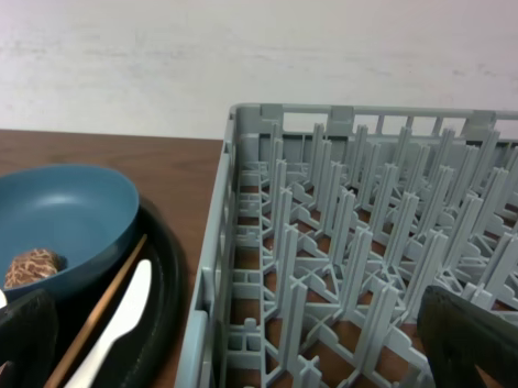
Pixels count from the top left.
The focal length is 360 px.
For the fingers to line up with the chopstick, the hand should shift 11 cm to the left.
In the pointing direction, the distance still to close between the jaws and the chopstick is 17 cm.
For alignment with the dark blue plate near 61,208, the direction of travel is left.
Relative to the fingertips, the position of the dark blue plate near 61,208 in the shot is higher.
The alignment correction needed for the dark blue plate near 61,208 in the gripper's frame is 21 cm to the left and 12 cm down.
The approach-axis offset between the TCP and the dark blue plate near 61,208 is 29 cm.
